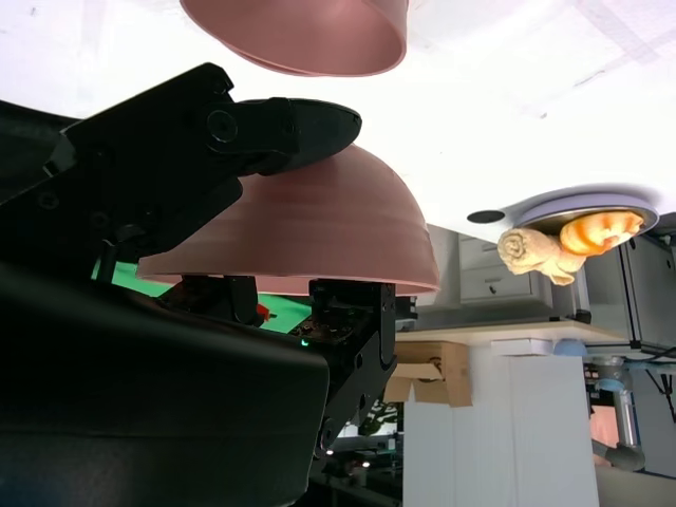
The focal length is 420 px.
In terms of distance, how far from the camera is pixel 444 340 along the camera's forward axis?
6.157ft

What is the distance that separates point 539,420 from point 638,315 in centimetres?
57.3

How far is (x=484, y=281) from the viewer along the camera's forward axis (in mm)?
1726

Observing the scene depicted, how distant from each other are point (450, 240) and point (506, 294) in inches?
14.61

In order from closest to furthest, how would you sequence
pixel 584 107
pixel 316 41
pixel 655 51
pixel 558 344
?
pixel 316 41 → pixel 655 51 → pixel 584 107 → pixel 558 344

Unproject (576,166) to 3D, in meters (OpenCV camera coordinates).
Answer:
(0.269, -0.104, 0.474)

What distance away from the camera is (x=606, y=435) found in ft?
5.908

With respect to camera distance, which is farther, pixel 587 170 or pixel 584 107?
pixel 587 170

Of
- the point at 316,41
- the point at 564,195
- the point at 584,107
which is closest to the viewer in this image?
the point at 316,41

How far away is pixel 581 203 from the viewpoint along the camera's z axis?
0.518 meters

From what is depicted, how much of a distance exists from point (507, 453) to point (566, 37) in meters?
1.884

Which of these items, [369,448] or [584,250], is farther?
[369,448]

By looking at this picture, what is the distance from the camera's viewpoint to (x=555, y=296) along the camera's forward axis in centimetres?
151.9

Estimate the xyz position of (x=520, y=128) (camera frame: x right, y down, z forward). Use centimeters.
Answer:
(18.0, -12.9, 41.6)

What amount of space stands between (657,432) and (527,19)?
377.7cm

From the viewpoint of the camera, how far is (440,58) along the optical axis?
0.344 metres

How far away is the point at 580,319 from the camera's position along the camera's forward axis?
1.480m

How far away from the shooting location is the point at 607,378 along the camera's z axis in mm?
1736

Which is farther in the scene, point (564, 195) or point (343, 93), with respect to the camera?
point (564, 195)

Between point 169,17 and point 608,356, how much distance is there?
74.24 inches

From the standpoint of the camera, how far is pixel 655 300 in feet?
5.498

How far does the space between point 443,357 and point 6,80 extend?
69.47 inches

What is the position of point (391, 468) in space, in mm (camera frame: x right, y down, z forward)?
(605, 2555, 4995)
